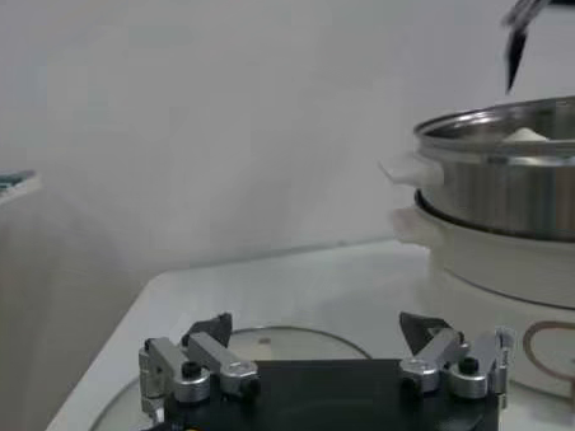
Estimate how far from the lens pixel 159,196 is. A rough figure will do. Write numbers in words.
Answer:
Seventy-one centimetres
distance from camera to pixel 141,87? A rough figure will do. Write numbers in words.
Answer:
Sixty-six centimetres
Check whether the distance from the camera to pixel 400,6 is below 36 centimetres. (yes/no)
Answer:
No
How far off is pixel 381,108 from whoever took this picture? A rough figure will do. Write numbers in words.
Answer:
Sixty-seven centimetres
